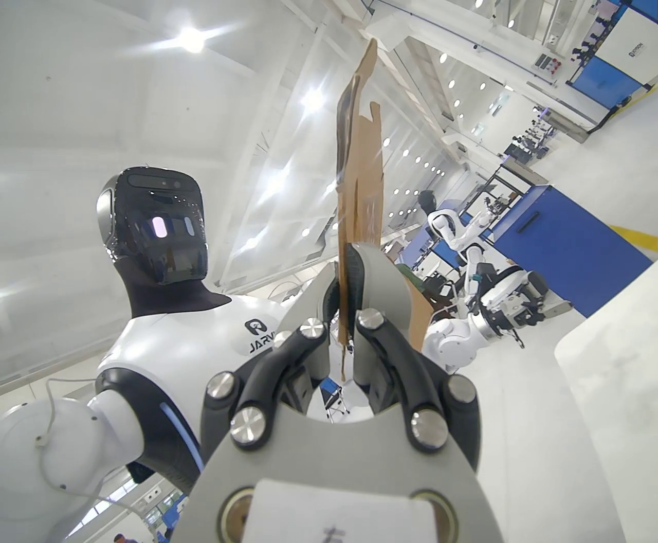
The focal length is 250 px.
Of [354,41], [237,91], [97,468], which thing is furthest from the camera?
[354,41]

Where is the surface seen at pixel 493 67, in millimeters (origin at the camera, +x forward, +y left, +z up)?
(4466, -2830, 3612)

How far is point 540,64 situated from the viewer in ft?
14.545

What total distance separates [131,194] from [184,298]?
0.193 meters

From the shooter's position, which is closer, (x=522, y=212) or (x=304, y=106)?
(x=522, y=212)

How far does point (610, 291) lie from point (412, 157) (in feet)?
22.347

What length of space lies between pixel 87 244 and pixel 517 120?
9.097 meters

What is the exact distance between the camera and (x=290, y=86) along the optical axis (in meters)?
4.328

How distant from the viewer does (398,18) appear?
423.3 centimetres

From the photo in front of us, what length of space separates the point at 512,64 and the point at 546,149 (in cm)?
236.4

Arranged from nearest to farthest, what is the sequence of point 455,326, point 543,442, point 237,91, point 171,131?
point 455,326 → point 543,442 → point 171,131 → point 237,91

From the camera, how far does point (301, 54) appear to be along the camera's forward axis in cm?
415.2

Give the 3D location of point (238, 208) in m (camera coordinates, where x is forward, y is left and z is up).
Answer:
(5.005, 2.107, 1.067)

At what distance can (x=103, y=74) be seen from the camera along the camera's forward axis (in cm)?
246.5

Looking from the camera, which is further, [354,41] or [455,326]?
[354,41]

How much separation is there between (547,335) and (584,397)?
1.692 meters

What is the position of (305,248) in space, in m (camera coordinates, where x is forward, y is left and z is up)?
(7.083, 0.990, 0.347)

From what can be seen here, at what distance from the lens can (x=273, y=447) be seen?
0.056m

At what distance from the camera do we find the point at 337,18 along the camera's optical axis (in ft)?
13.604

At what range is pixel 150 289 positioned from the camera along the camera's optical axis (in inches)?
15.95

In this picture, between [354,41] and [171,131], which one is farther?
[354,41]

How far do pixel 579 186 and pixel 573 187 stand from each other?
195mm

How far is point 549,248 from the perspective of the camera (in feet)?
4.108
